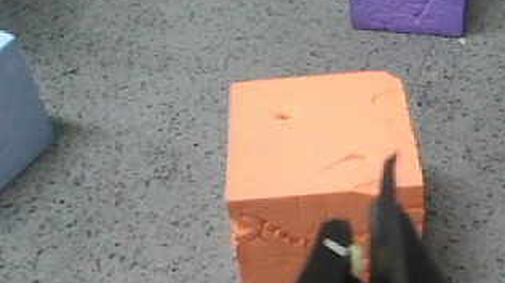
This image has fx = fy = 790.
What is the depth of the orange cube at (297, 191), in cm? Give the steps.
Physical size ≈ 6.2 cm
Edge pixels: (227, 202), (422, 172)
Size in pixels = sqrt((422 - 227)^2 + (202 - 172)^2) = 197 px
Depth = focal length * physical size / size in pixels = 790 * 6.2 / 197 = 24.9 cm
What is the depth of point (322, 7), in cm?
43.6
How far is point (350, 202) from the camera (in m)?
0.250
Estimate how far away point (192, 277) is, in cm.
29.5
